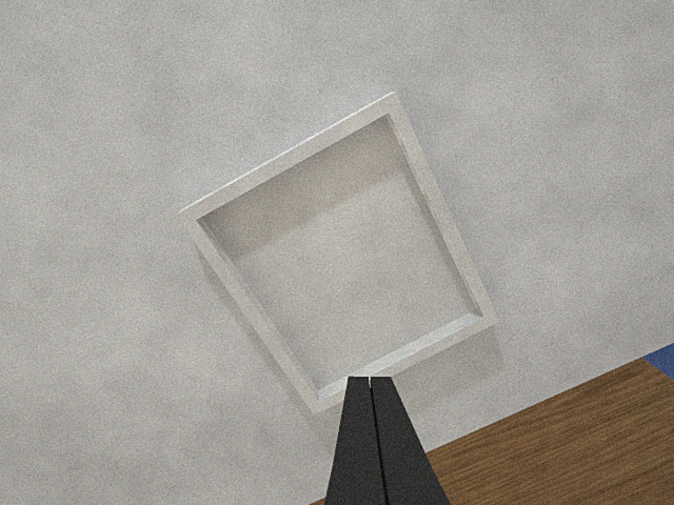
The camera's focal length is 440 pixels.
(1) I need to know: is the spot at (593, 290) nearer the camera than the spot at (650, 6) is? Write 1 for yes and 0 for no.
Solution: 0
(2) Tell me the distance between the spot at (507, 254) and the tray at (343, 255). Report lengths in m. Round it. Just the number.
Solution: 0.10
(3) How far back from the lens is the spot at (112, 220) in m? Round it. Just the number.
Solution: 0.24
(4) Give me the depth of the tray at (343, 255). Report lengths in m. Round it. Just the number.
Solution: 0.26
